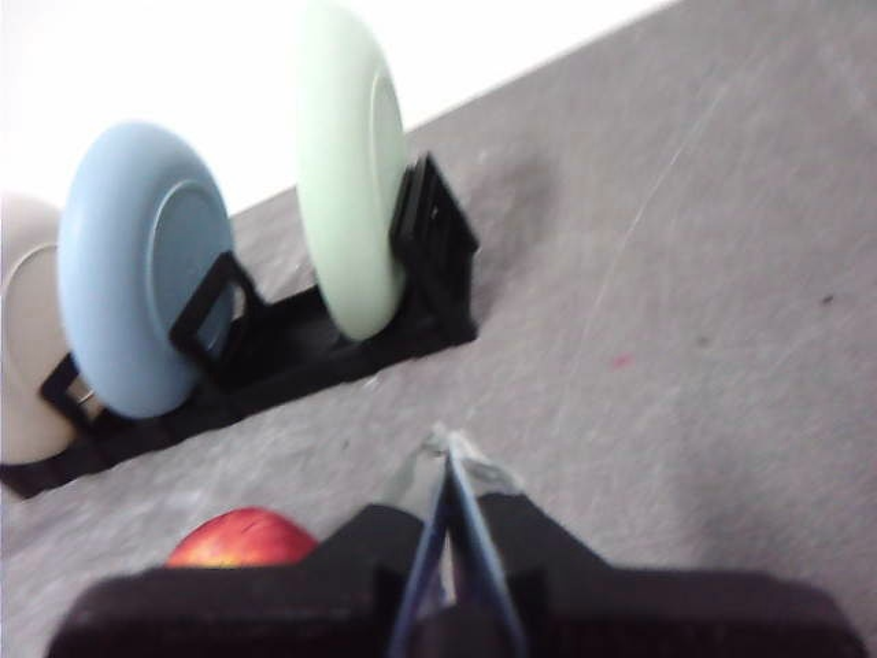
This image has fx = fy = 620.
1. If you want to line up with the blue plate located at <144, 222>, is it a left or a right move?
Left.
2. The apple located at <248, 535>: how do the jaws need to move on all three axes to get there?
The fingertips need to go 7.5 cm left, 8.5 cm down and 7.4 cm forward.
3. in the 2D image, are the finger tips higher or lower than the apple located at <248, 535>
In the 2D image, the finger tips appear higher than the apple located at <248, 535>.
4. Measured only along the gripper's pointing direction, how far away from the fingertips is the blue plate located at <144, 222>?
23.9 cm along the approach axis.
